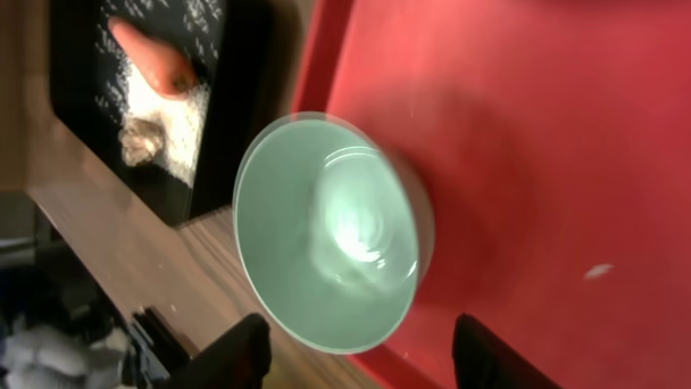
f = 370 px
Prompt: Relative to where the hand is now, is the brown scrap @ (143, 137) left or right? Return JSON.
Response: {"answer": "left"}

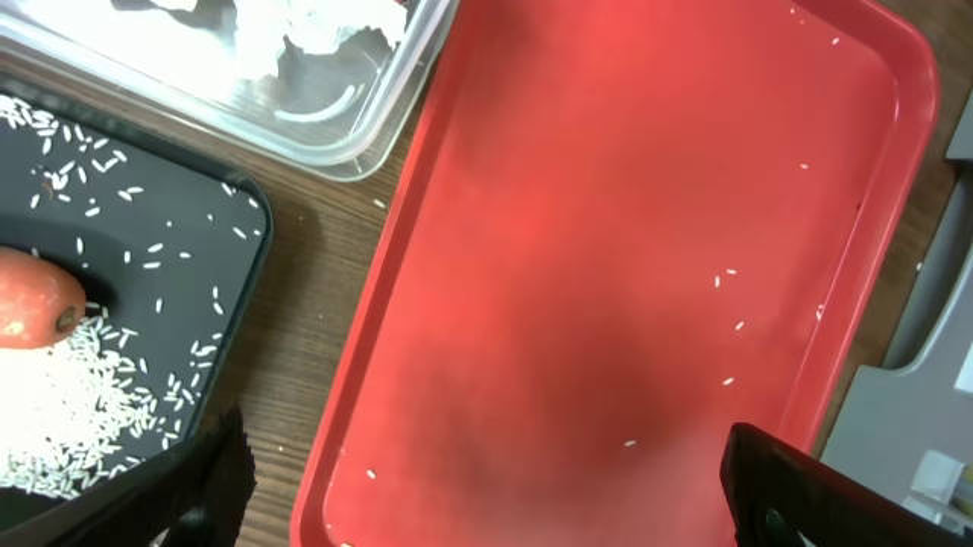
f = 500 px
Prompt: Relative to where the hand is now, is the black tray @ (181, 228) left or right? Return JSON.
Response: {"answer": "left"}

